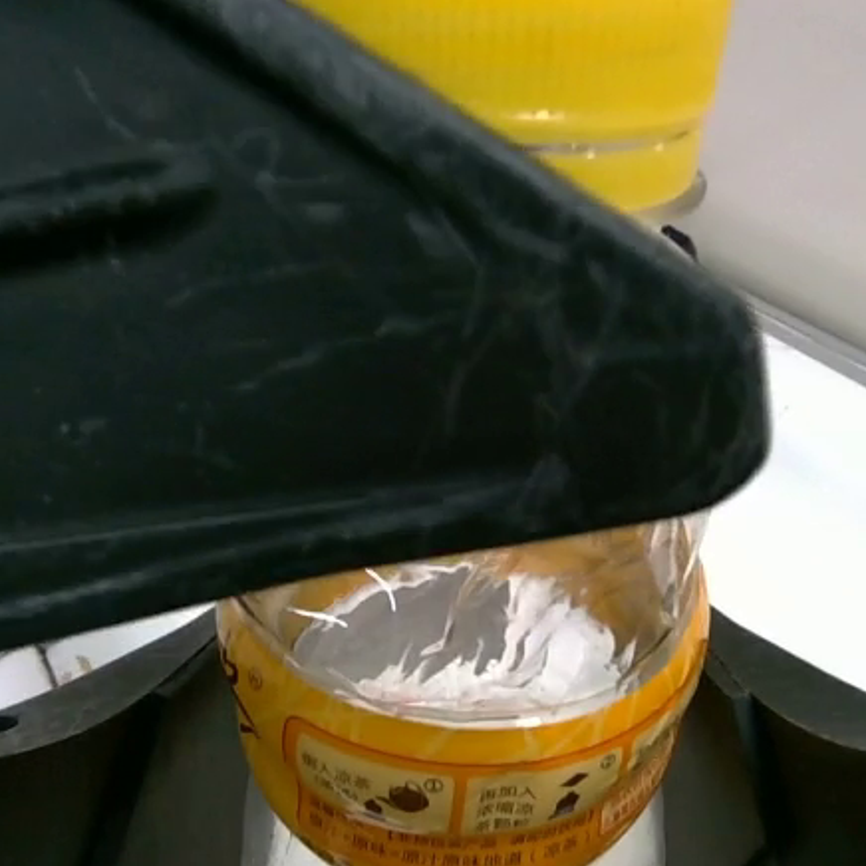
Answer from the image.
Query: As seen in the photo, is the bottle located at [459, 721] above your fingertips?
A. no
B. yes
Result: A.
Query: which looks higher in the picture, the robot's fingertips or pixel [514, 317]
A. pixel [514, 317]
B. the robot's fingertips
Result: A.
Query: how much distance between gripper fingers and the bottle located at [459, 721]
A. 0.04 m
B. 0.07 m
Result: B.
